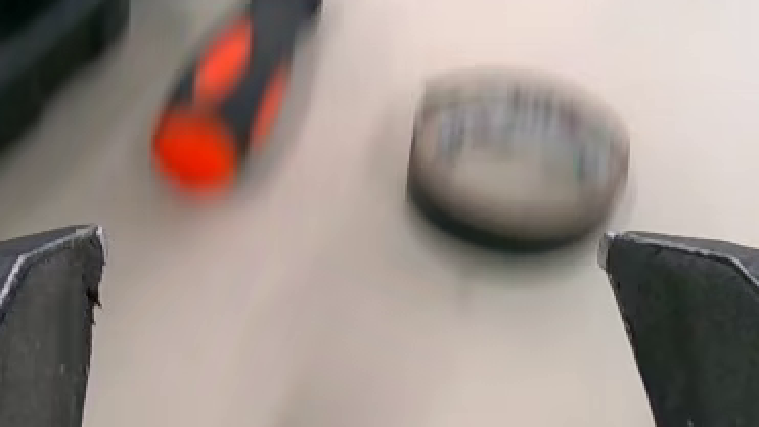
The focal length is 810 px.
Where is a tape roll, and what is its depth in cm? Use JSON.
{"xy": [516, 156], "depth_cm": 18.8}
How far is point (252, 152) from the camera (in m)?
0.20
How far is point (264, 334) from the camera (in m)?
0.17
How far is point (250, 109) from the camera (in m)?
0.20
